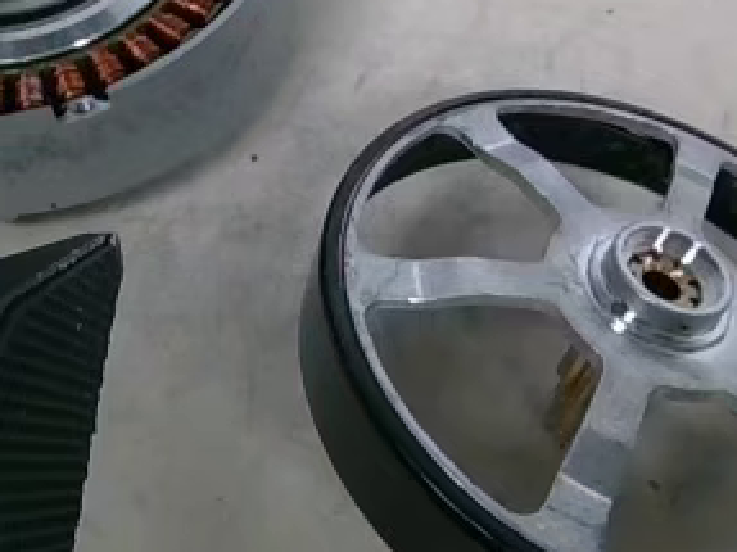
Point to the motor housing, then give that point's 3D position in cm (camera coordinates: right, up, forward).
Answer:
[24, 37], at (-5.3, 3.7, 15.1)

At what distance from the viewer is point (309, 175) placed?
167mm

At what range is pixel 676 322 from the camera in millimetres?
126

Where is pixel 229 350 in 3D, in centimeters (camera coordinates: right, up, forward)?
(-2.0, -1.1, 15.1)

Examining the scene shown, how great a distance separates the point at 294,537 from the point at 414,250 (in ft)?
0.155

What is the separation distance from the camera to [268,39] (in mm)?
162

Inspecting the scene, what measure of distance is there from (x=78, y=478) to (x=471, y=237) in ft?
0.273

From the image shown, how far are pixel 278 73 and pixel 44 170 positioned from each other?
0.048m

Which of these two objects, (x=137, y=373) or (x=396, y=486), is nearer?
(x=396, y=486)

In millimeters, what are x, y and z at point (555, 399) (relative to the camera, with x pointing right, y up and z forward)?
(26, -17, 146)

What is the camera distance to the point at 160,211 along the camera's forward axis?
0.163 metres

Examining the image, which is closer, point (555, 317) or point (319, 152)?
point (555, 317)

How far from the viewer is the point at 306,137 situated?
0.170 meters

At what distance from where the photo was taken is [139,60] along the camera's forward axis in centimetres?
15.1

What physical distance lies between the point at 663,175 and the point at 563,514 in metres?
0.067

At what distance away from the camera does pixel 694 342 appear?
12.7 cm

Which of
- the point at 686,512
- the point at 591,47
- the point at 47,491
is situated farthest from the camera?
the point at 591,47

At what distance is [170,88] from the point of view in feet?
0.481
